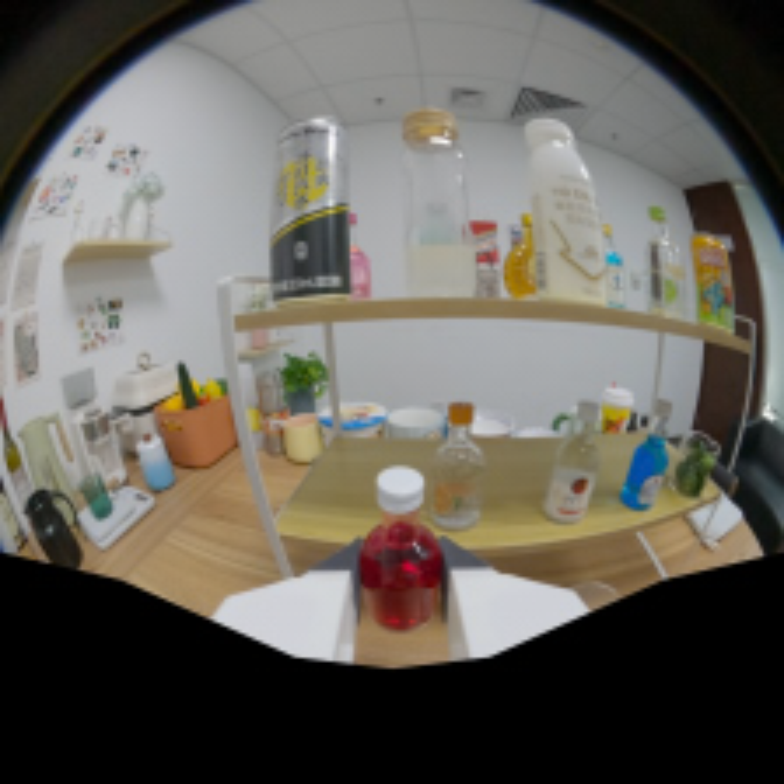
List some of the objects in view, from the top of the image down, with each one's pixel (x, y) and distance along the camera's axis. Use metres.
white milk bottle: [565, 208]; 0.140 m
clear glass bottle: [439, 243]; 0.163 m
black silver can: [309, 250]; 0.166 m
clear glass bottle: [358, 264]; 0.279 m
yellow bottle: [519, 267]; 0.258 m
clear glass bottle: [488, 271]; 1.798 m
clear glass bottle: [614, 278]; 0.231 m
green potted plant: [302, 376]; 1.389 m
white bowl: [484, 425]; 0.654 m
orange basket: [194, 439]; 0.576 m
blue bottle: [155, 460]; 0.487 m
clear glass bottle: [460, 467]; 0.202 m
clear glass bottle: [575, 467]; 0.190 m

